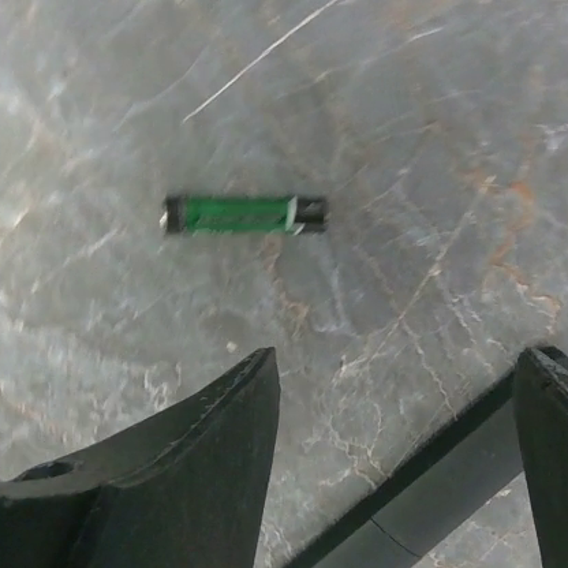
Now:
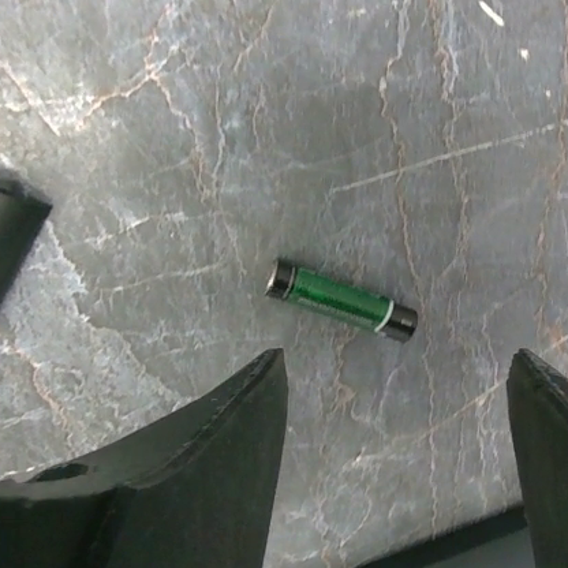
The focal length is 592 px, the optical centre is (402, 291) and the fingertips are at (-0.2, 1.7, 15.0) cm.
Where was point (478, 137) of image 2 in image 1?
[303, 9]
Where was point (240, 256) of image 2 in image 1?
[132, 213]
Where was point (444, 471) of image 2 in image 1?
[434, 352]
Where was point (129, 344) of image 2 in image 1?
[73, 334]
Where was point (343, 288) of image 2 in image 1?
[240, 205]
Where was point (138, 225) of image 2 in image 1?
[22, 220]
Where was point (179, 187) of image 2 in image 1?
[40, 170]
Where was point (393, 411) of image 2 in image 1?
[355, 311]
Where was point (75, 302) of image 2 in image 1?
[3, 313]
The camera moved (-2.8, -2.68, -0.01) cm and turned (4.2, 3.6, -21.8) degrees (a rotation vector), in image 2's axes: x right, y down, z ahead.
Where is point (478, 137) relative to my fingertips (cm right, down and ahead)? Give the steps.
Same point in image 1: (303, 9)
Lens distortion: small
Without the rotation = (303, 9) rotated by (-4.2, -3.6, 21.8) degrees = (371, 35)
Disparity in x = 371 - 478 = -107 px
Pixels from centre = 371 - 402 = -31 px
Depth = (focal length * move right - pixels from centre * move ahead) / disparity = (592 * (-2.8) - (-31) * (-0.01)) / (-107) = (-1657.6 - 0.31) / (-107) = -1657.91 / (-107) = 15.5 cm
Right of the camera = (x - centre x) * depth / focal length = (478 - 402) * 15.5 / 592 = 2.0 cm
Down from the camera = (y - centre y) * depth / focal length = (137 - 291) * 15.5 / 592 = -4.0 cm
From the fingertips = (right, down, depth) - fingertips = (2.0, -4.0, 15.5) - (-0.2, 1.7, 15.0) = (2.2, -5.7, 0.5) cm
If I closed now, would that point be between the fingertips? no
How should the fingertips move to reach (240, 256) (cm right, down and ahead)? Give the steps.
Same point in image 1: (132, 213)
Lens distortion: small
Without the rotation = (132, 213) rotated by (-4.2, -3.6, 21.8) degrees = (132, 151)
Disparity in x = 132 - 240 = -108 px
Pixels from centre = 132 - 402 = -270 px
Depth = (focal length * move right - pixels from centre * move ahead) / disparity = (592 * (-2.8) - (-270) * (-0.01)) / (-108) = (-1657.6 - 2.7) / (-108) = -1660.3 / (-108) = 15.4 cm
Right of the camera = (x - centre x) * depth / focal length = (240 - 402) * 15.4 / 592 = -4.2 cm
Down from the camera = (y - centre y) * depth / focal length = (256 - 291) * 15.4 / 592 = -0.9 cm
From the fingertips = (right, down, depth) - fingertips = (-4.2, -0.9, 15.4) - (-0.2, 1.7, 15.0) = (-4.0, -2.6, 0.4) cm
If I closed now, would that point be between the fingertips? no
